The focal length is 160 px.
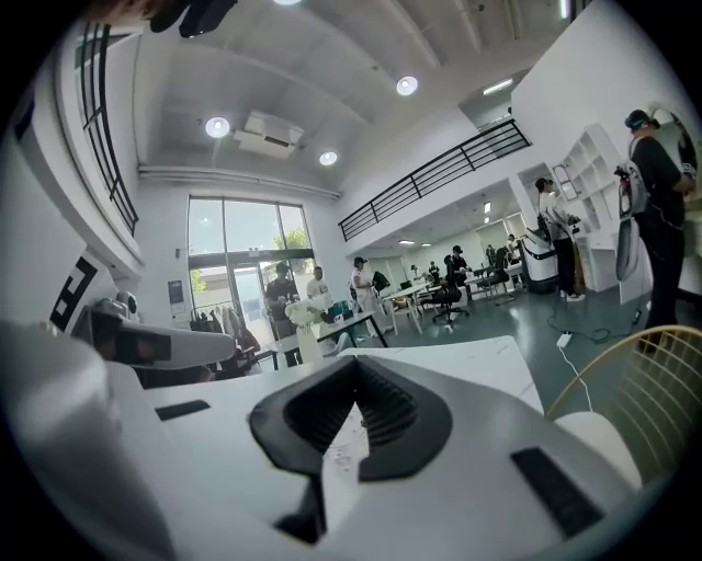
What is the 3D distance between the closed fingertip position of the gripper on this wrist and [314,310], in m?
0.435

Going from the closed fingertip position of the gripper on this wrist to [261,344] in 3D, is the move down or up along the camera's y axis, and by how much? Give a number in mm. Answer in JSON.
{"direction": "down", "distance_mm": 1539}

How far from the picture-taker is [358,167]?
507.6 cm

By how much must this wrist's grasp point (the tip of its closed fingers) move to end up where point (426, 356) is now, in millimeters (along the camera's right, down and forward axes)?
(247, 213, 397)

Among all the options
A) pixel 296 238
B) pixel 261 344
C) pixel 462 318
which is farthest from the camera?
pixel 296 238

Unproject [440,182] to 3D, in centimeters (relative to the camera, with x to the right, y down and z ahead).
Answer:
(212.1, -237.3, 351.0)

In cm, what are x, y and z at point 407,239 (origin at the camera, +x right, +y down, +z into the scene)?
(182.7, -134.0, 552.0)

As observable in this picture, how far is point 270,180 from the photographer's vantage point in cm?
400.0

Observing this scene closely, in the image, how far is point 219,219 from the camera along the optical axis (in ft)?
11.335

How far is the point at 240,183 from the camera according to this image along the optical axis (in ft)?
12.402

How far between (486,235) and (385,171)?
4952 millimetres

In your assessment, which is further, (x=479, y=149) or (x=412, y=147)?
(x=412, y=147)

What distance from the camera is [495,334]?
5.085 feet

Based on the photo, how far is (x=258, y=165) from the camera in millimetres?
3954

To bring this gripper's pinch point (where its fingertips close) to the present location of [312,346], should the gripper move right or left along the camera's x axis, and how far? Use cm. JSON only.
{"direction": "left", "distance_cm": 14.1}

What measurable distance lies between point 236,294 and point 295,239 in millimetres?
2404

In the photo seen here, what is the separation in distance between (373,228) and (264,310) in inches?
150.14

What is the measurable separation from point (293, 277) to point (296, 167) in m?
3.889

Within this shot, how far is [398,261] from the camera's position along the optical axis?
7706 mm

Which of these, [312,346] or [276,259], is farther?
[276,259]

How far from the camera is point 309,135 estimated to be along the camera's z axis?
157.25 inches

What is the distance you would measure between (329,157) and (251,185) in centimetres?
240.6

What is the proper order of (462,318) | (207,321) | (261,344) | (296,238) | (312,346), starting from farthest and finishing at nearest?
(296,238) → (261,344) → (462,318) → (207,321) → (312,346)

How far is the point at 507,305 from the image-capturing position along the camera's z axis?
7.241 ft

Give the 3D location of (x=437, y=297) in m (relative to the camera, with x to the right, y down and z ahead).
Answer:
(1.478, 0.352, 2.788)

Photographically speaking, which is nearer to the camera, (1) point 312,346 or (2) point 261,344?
(1) point 312,346

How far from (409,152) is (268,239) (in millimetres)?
4650
